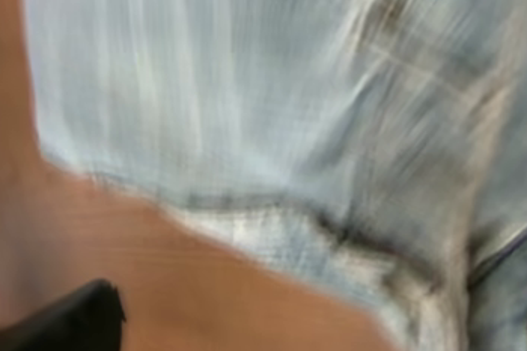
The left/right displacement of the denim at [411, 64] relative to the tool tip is 1.4 inches to the right.
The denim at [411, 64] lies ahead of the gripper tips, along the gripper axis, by 4.8 inches.
